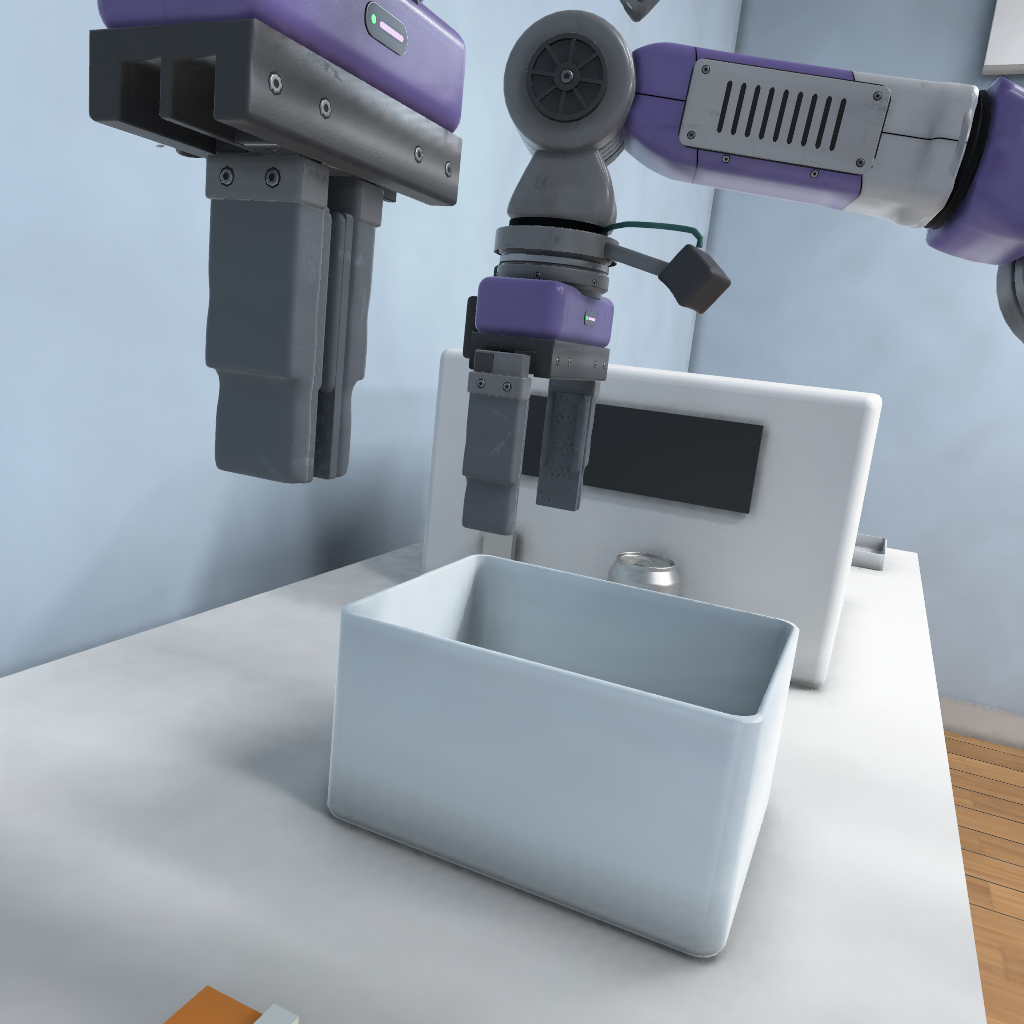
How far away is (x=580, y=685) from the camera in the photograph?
1.470 feet

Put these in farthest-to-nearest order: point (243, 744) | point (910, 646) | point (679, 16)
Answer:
1. point (679, 16)
2. point (910, 646)
3. point (243, 744)

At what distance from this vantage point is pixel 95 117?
0.194 metres

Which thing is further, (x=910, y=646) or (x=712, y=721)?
(x=910, y=646)

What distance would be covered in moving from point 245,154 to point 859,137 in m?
0.323

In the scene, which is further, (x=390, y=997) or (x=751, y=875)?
(x=751, y=875)

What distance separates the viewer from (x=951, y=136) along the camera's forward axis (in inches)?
15.71

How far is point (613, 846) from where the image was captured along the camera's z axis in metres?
0.453

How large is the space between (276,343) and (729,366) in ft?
10.027

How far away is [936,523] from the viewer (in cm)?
288.5

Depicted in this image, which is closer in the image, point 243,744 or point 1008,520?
point 243,744

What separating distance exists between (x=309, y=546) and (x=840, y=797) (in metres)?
0.798

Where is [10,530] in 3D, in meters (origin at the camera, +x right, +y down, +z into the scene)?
(-0.467, 0.017, 0.773)

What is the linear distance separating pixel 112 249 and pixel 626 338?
5.739 feet

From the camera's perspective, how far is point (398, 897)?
0.468 meters

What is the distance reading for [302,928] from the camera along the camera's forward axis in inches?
17.15

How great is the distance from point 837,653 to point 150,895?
0.780 m

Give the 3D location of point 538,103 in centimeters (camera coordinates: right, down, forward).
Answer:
(1.3, -20.8, 42.2)

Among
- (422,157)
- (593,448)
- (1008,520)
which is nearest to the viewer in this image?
(422,157)

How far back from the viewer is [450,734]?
48.7 centimetres

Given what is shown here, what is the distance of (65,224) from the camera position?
2.522 ft

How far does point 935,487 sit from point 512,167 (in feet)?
6.709

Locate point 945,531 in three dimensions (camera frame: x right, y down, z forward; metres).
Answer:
(1.503, 0.068, 2.877)
